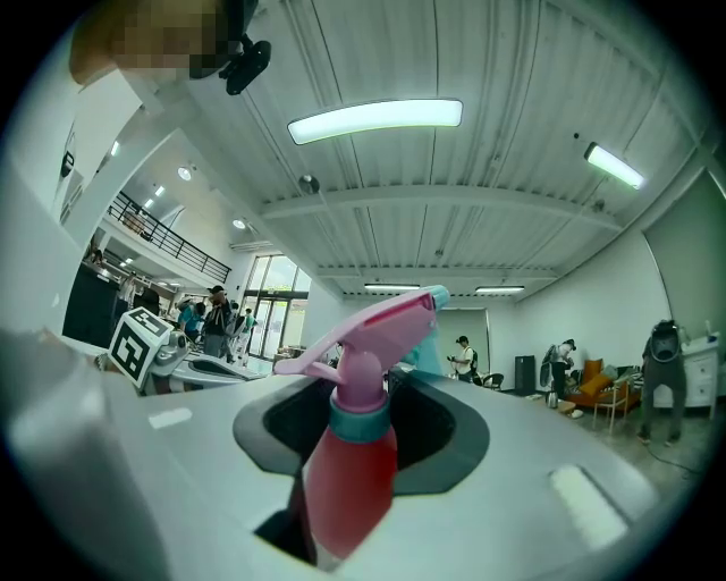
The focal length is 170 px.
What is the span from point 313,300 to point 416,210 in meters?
4.932

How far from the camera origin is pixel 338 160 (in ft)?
5.000

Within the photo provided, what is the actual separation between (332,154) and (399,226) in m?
1.326

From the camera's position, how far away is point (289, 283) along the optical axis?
6879 mm

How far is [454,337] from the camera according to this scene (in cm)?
482.3

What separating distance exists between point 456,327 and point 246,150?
20.136ft

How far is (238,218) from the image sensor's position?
6.173 meters

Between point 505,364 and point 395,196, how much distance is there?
558.0 cm

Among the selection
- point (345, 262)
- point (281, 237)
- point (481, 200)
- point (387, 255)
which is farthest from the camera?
point (345, 262)

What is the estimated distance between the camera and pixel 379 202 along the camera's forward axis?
1.740 meters

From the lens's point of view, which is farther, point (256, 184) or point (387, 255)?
point (387, 255)

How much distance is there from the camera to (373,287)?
3.854m

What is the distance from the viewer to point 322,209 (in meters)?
1.913

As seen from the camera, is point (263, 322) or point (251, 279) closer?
point (263, 322)

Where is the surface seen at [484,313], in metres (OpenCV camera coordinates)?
(3.919, 0.891, 4.811)

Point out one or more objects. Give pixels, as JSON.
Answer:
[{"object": "bottle", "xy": [353, 478]}]

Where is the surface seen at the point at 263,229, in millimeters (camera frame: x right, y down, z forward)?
(-1472, -837, 2283)

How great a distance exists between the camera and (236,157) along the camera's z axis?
1.386 metres
